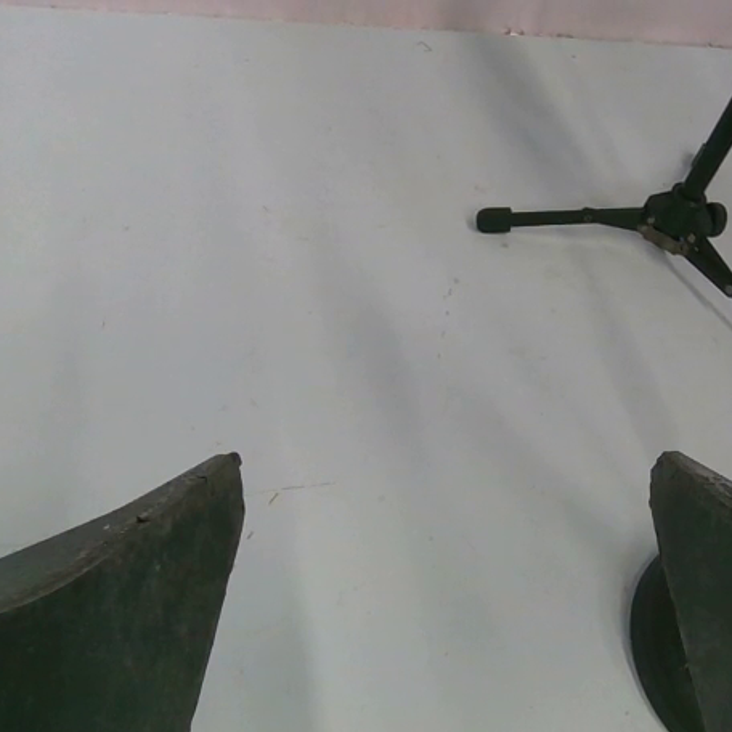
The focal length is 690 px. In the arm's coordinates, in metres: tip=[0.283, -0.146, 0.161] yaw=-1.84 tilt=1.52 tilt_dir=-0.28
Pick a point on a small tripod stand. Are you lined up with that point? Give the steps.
Small tripod stand: at (678, 220)
Where the gripper would land, going straight down: (375, 668)
Error right in the image ≈ 0.163 m
Error up in the image ≈ 0.259 m
Image right, in the arm's axes = (cos(yaw), sin(yaw)) = (cos(-1.84), sin(-1.84)) = (-0.266, -0.964)
Image up, in the arm's axes = (-sin(yaw), cos(yaw)) = (0.964, -0.266)
Move = error right × image right + error up × image up = 0.163 × (-0.266, -0.964) + 0.259 × (0.964, -0.266) = (0.206, -0.226) m
Goal = tip + move = (0.283, -0.146) + (0.206, -0.226) = (0.489, -0.372) m
Distance to move = √(0.206² + (-0.226)²) = 0.306 m
Lined up (within 0.02 m)? 0.306 ≥ 0.02, so no
